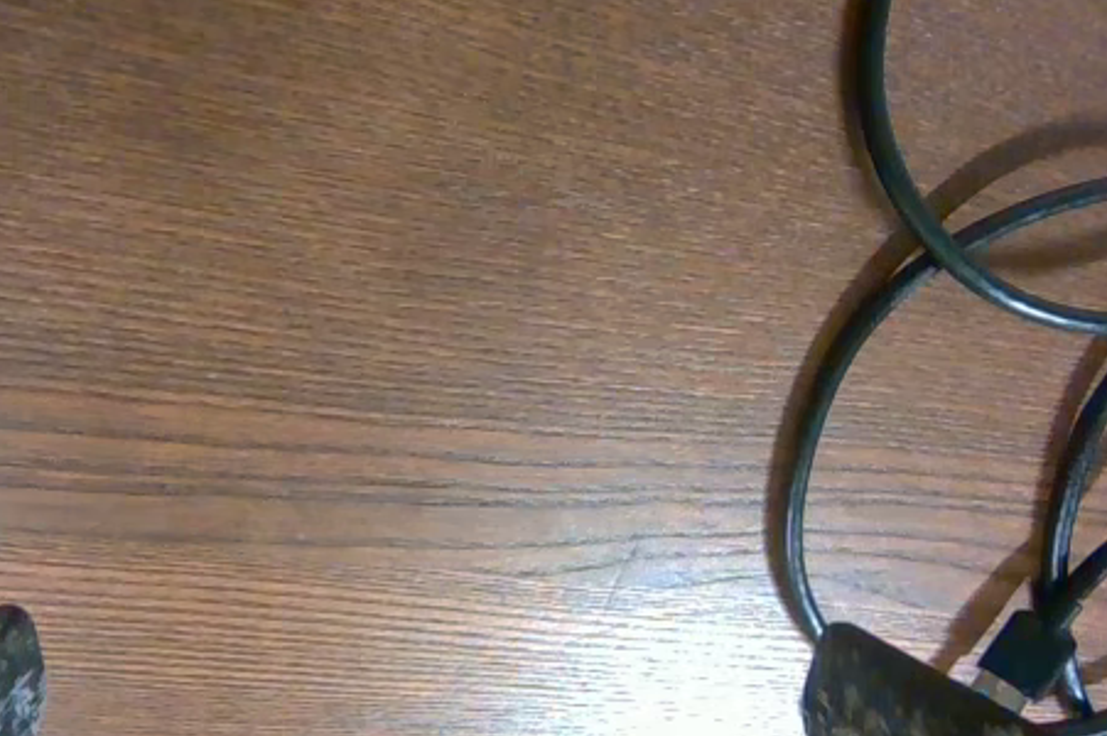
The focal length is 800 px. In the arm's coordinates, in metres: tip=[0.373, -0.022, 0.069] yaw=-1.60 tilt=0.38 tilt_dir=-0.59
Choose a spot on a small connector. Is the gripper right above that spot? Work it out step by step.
Small connector: at (1032, 648)
Going straight down, the gripper lands at: (360, 482)
Offset right in the image ≈ 0.177 m
Offset up in the image ≈ -0.052 m
Image right, in the arm's axes = (cos(yaw), sin(yaw)) = (cos(-1.60), sin(-1.60)) = (-0.029, -1.000)
Image up, in the arm's axes = (-sin(yaw), cos(yaw)) = (1.000, -0.029)
Move = offset right × image right + offset up × image up = 0.177 × (-0.029, -1.000) + (-0.052) × (1.000, -0.029) = (-0.057, -0.175) m
Target = tip + move = (0.373, -0.022) + (-0.057, -0.175) = (0.316, -0.197) m
Length of the move = √((-0.057)² + (-0.175)²) = 0.184 m
Lined up (within 0.02 m)? 0.184 ≥ 0.02, so no
